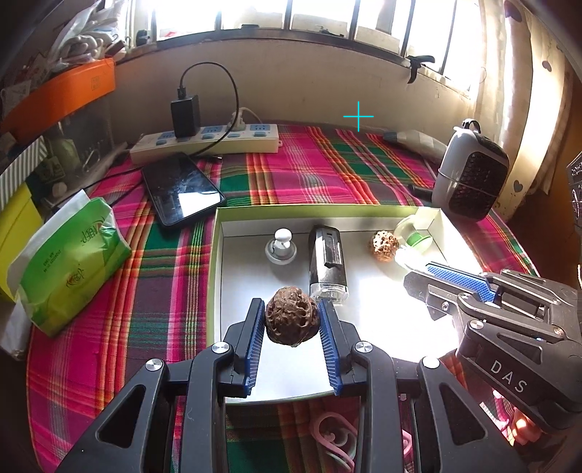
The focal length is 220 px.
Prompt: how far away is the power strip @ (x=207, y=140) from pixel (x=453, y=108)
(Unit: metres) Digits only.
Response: 0.639

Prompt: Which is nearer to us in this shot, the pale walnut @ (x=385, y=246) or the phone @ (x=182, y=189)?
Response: pale walnut

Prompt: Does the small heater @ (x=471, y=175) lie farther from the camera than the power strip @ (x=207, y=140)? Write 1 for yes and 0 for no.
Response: 0

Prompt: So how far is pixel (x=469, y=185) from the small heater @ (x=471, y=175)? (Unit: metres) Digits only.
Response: 0.015

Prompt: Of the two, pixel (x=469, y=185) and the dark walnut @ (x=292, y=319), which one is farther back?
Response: pixel (x=469, y=185)

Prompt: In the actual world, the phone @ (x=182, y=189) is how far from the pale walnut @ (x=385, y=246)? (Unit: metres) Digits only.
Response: 0.222

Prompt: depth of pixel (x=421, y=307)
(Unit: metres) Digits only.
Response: 0.168

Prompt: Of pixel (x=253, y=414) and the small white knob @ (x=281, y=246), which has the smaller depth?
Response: pixel (x=253, y=414)

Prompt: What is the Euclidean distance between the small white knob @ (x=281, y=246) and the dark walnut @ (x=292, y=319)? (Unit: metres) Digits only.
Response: 0.083

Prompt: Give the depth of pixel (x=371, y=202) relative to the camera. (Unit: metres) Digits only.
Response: 0.262

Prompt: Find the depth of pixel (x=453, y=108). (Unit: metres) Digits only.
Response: 0.414

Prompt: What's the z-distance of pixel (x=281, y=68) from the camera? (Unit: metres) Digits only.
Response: 0.342

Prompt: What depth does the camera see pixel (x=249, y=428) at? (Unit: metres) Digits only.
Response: 0.103

